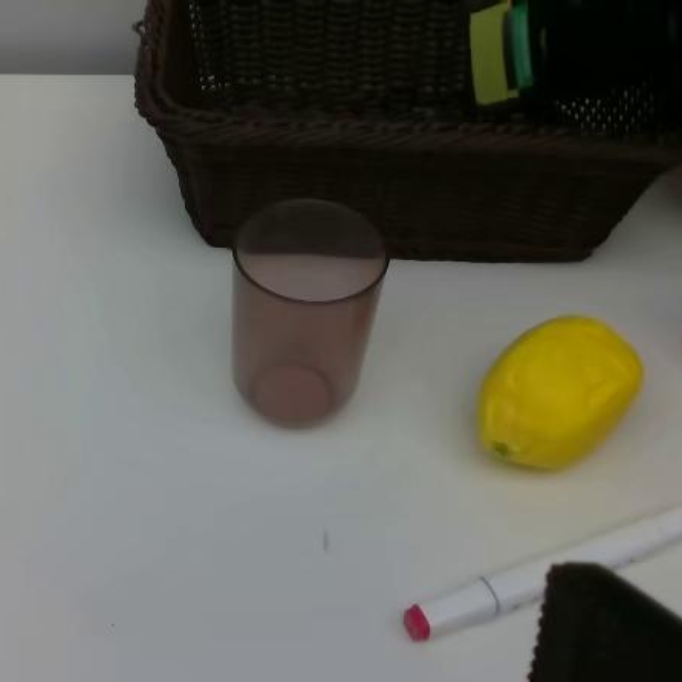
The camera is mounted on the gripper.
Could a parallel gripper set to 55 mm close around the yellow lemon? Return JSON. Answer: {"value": false}
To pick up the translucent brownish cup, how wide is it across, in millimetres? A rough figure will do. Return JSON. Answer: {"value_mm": 61}
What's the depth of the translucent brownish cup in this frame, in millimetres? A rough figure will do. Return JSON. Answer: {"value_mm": 398}
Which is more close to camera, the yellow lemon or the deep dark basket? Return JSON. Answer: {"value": "yellow lemon"}
